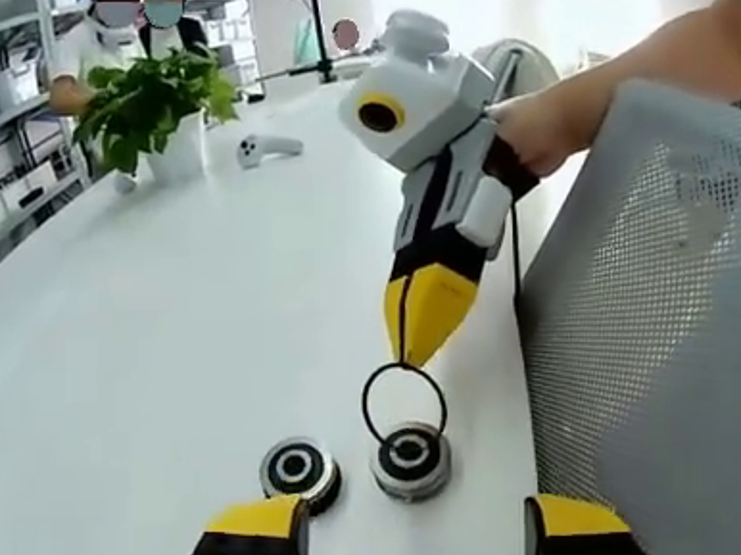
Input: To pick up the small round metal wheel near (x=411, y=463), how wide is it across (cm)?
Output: 4 centimeters.
